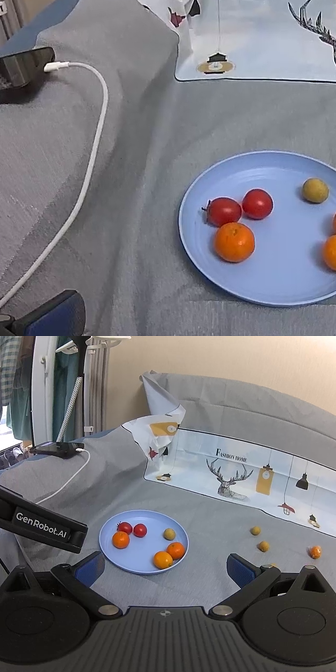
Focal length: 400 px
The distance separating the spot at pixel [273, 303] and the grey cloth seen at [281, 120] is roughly 290 millimeters.
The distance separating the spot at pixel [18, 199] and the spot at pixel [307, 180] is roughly 293 millimeters.
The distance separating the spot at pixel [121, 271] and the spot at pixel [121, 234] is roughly 40 millimeters.
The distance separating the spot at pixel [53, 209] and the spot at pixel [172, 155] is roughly 242 millimeters.
